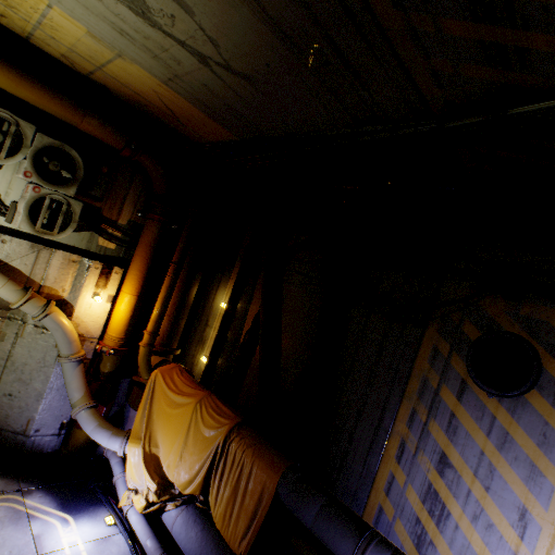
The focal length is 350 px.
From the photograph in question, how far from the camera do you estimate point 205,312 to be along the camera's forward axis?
8947 millimetres

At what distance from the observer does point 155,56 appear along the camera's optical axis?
4894 millimetres

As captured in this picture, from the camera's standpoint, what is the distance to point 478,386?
14.4ft

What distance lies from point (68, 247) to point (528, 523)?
8.48 meters

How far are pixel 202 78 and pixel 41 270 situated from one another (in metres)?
4.58

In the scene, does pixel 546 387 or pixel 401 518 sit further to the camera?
pixel 401 518

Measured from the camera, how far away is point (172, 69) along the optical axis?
5.07m

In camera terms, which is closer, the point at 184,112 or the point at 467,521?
the point at 467,521

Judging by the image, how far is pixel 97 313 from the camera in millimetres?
7367

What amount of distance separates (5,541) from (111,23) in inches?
284

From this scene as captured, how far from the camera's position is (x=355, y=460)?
527 centimetres

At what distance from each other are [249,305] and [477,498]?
17.4ft

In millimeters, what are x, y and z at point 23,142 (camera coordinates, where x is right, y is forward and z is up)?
(-4109, 5913, 2185)

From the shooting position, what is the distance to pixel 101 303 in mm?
7377

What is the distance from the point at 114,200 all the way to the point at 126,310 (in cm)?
233

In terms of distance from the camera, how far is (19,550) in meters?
5.03

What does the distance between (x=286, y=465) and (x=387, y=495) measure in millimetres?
1519

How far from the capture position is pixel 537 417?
3.92 meters

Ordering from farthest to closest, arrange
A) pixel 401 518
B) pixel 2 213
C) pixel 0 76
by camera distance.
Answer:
pixel 2 213 > pixel 0 76 > pixel 401 518

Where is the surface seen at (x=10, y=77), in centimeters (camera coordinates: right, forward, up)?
(-407, 560, 304)

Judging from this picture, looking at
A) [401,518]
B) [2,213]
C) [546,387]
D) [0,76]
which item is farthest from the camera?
[2,213]

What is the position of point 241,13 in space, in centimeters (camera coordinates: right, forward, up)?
(-35, 351, 258)

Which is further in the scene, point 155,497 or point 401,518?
point 155,497
